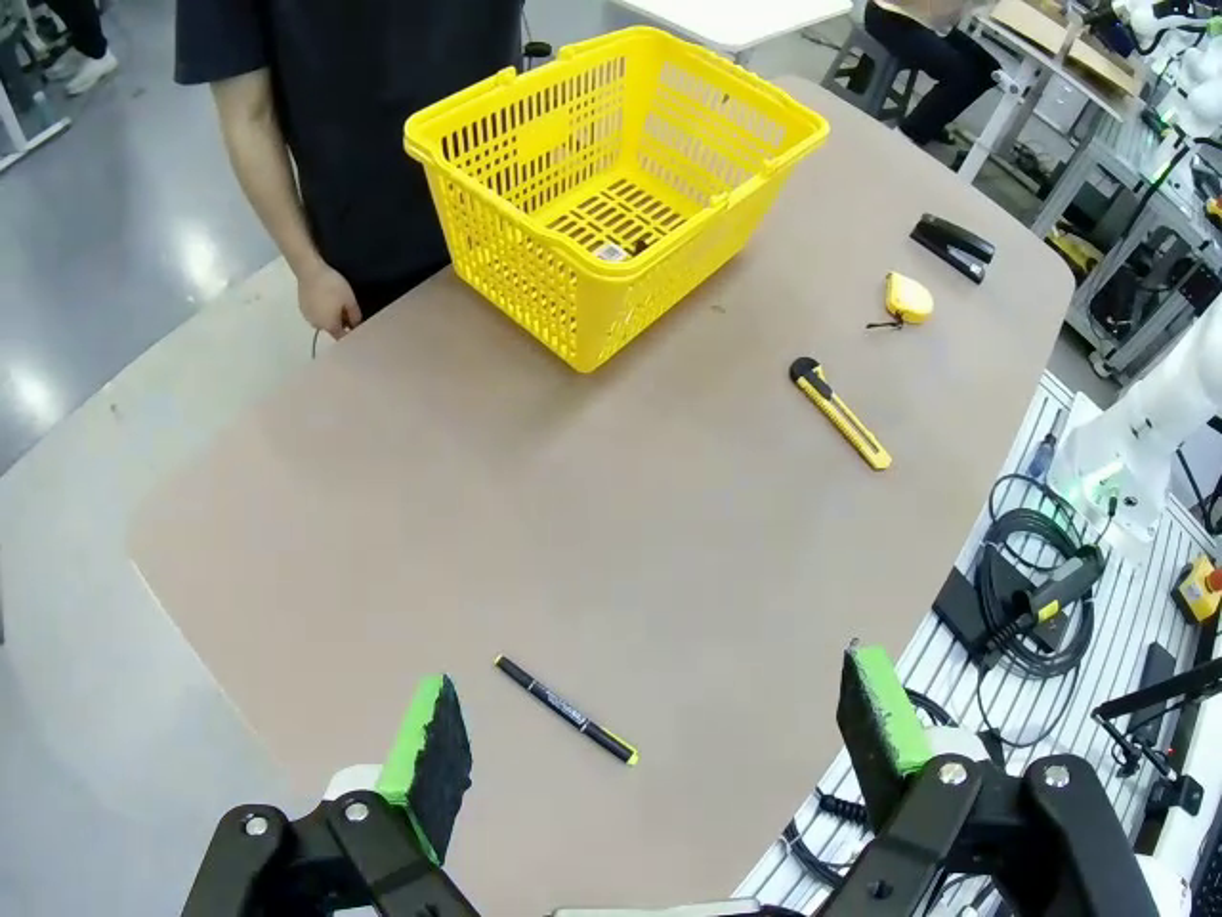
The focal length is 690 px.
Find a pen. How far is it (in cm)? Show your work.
Position in the image: (566, 711)
Edges: (497, 661), (637, 761)
Size in the image = sqrt((637 - 497)**2 + (761 - 661)**2) = 172 px
Actual size ~ 13.3 cm
Distance from the camera = focal length * actual size / size in the image = 690 * 13.3 / 172 = 53.4 cm
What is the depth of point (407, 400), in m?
0.621
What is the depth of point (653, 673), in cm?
53.7
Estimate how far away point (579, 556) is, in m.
0.575
